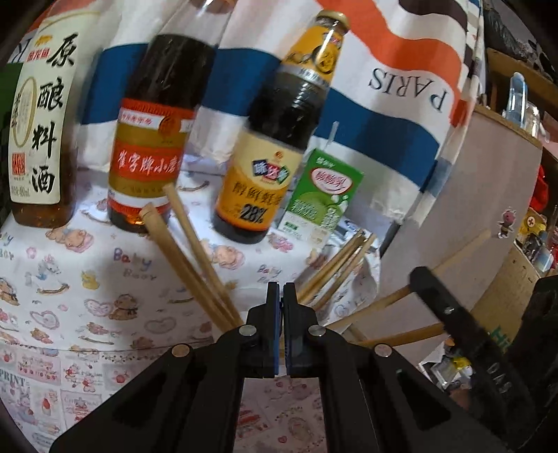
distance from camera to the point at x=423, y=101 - 165 millimetres
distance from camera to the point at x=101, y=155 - 125 millimetres
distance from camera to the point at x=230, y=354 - 65 millimetres
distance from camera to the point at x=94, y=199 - 147 millimetres
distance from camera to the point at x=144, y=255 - 135 millimetres
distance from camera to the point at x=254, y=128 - 157 millimetres
